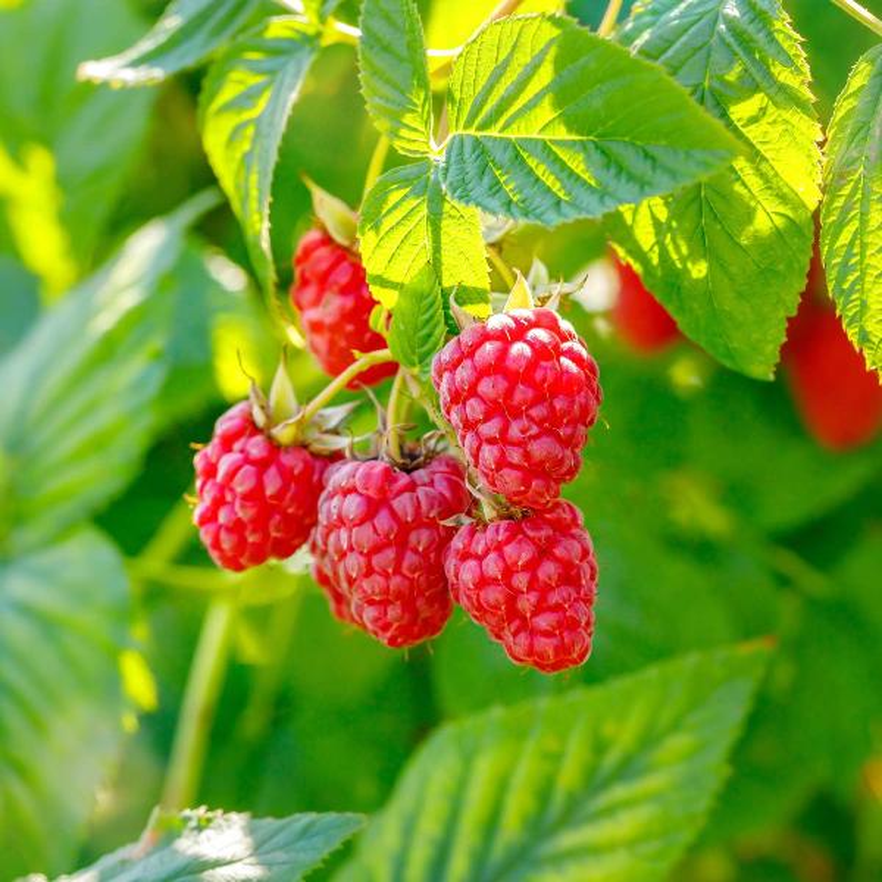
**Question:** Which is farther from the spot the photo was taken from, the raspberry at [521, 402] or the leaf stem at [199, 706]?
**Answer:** Between the leaf stem at [199, 706] and the raspberry at [521, 402], the one that lies farther from the camera is the leaf stem.

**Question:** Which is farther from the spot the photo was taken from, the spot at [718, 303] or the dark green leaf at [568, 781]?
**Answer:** Between the dark green leaf at [568, 781] and the spot at [718, 303], the one that lies farther from the camera is the dark green leaf at [568, 781].

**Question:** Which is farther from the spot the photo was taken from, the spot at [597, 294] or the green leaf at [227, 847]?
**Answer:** Between the green leaf at [227, 847] and the spot at [597, 294], the one that lies farther from the camera is the spot at [597, 294].

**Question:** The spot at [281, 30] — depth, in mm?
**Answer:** From the viewpoint of this photo, the spot at [281, 30] is 281 mm away.

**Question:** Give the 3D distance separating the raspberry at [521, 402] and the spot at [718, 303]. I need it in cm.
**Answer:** Taking depth into account, the raspberry at [521, 402] and the spot at [718, 303] are 2.9 cm apart.

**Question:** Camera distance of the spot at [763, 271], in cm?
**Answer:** The spot at [763, 271] is at a depth of 25.2 cm.

